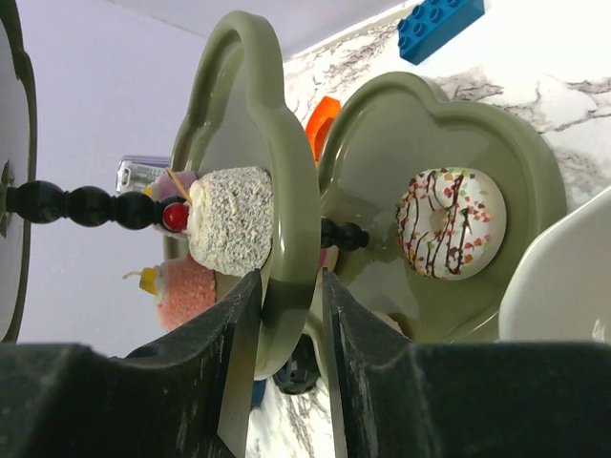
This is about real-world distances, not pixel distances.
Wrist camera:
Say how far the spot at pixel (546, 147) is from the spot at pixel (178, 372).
Around 21.7 centimetres, point to point.

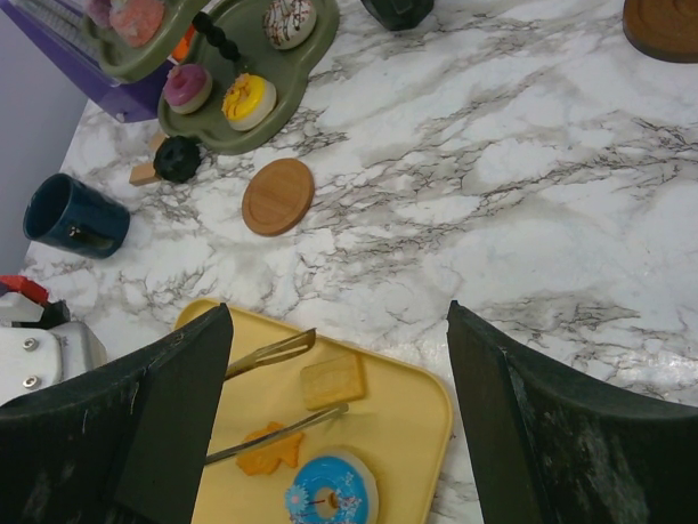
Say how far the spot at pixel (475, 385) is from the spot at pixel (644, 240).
Around 26.5 centimetres, point to point.

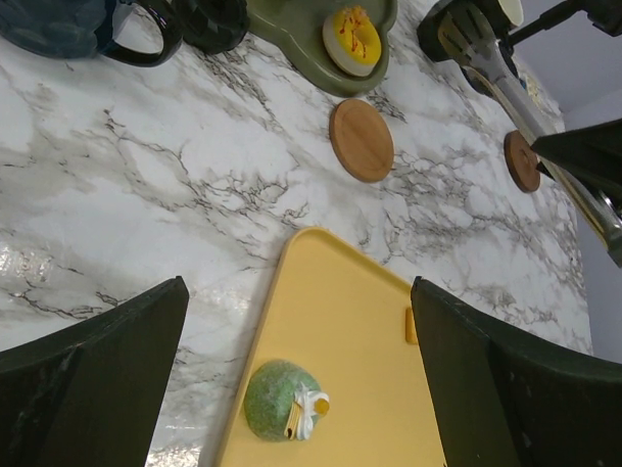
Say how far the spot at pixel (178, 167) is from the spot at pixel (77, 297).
Around 11.0 centimetres, point to point.

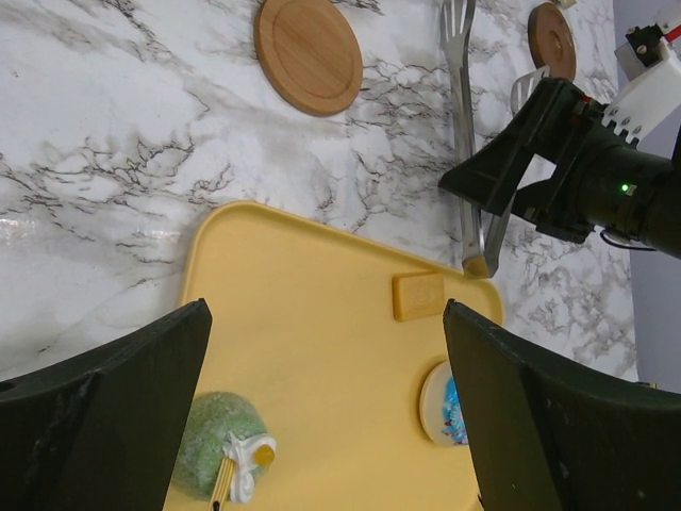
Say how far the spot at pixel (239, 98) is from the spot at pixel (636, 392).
Around 25.9 centimetres, point to point.

